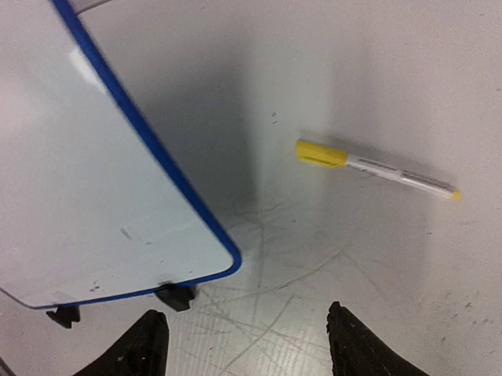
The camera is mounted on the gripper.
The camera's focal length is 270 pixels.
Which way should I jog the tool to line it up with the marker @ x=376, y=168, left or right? Right.
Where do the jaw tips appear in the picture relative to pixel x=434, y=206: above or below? Below.
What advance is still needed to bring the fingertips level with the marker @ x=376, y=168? Approximately 12.0cm.
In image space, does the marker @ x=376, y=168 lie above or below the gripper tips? Above.
